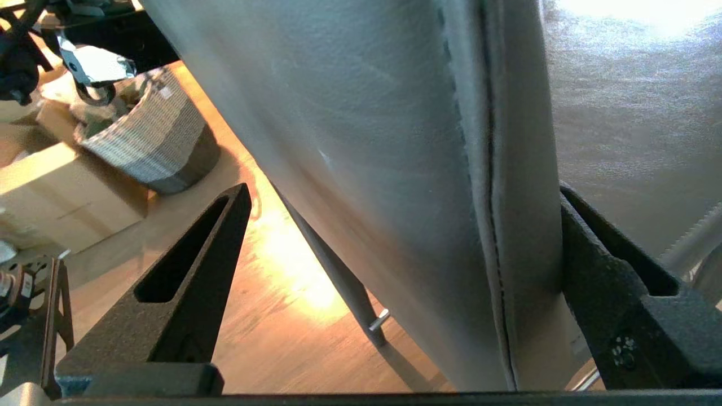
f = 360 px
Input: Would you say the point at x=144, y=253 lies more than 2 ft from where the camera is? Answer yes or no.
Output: yes
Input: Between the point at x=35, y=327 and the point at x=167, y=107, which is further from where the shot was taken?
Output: the point at x=167, y=107
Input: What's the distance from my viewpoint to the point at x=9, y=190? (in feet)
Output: 3.9 ft
